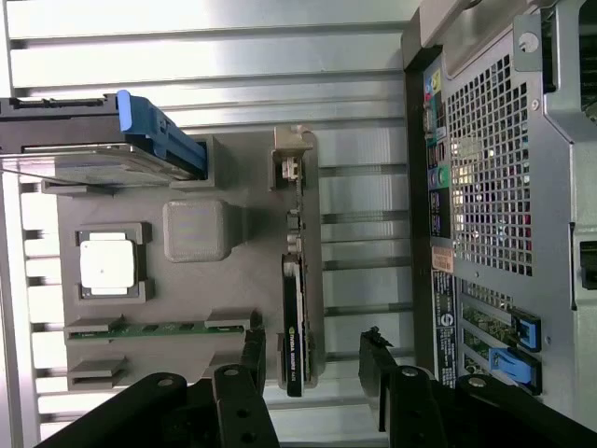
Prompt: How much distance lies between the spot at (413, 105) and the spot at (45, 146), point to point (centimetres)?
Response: That's roughly 25.1 cm.

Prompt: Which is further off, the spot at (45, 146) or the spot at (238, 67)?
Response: The spot at (238, 67) is further.

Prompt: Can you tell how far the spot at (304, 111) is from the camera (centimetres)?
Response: It's roughly 31.1 cm from the lens.

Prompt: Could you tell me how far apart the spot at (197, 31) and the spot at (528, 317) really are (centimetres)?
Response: roughly 31.5 cm

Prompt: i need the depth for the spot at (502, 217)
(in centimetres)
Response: I'd say 19.9 cm.

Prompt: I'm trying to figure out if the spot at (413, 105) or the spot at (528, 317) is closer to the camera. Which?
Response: The closer one is the spot at (528, 317).

